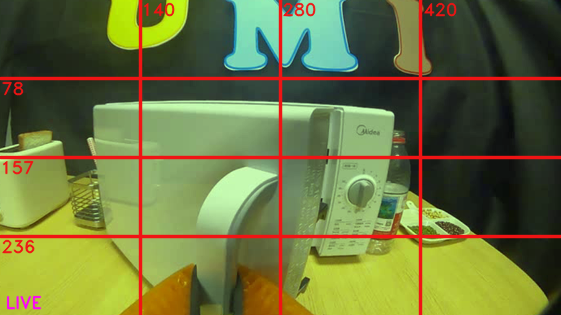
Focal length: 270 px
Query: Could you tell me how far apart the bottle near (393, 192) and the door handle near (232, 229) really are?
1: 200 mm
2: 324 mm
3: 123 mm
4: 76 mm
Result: 2
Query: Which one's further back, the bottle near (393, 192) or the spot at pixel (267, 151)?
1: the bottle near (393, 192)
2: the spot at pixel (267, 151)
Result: 1
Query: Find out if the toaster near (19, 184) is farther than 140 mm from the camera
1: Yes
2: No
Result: 1
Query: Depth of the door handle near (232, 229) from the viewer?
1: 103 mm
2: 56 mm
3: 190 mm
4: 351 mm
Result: 1
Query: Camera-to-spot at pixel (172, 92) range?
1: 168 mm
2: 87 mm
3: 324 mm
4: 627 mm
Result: 4
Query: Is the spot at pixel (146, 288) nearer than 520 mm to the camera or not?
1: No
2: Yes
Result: 2
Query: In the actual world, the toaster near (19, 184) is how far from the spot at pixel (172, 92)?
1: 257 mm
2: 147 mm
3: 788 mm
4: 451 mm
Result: 4
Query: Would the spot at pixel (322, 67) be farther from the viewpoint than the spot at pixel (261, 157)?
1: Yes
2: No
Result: 1
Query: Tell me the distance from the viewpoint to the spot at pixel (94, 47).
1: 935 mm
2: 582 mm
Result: 2
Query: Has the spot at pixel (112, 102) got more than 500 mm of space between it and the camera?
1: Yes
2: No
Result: 1
